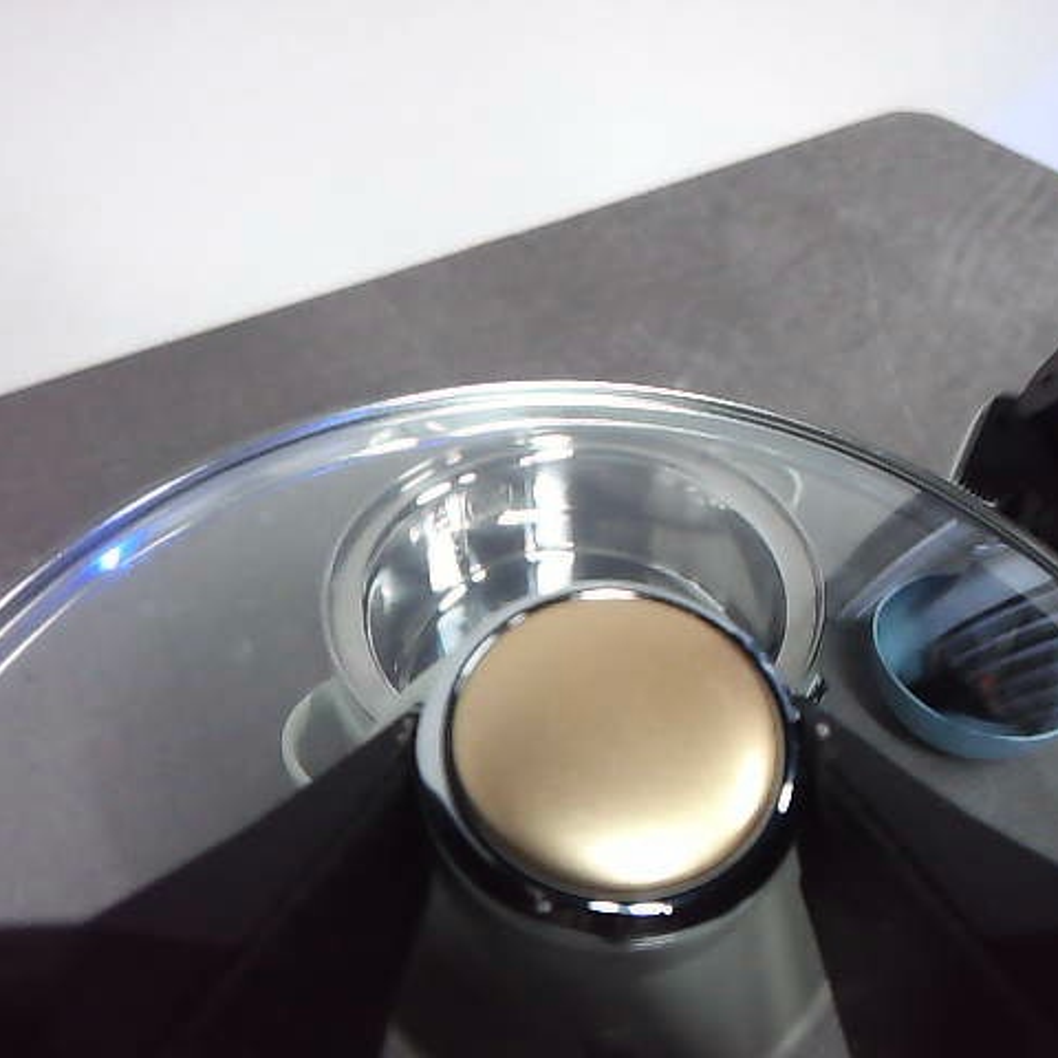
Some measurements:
If I tell someone to run a cable straight from the camera to one object, which needs less cable, the lid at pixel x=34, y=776 or the tan knob?

the tan knob

In a vertically flipped version of this photo, is the lid on the left or right?

left

Nudge the lid a little leftward in the picture: are the tan knob and the lid then closer together or further apart?

further apart

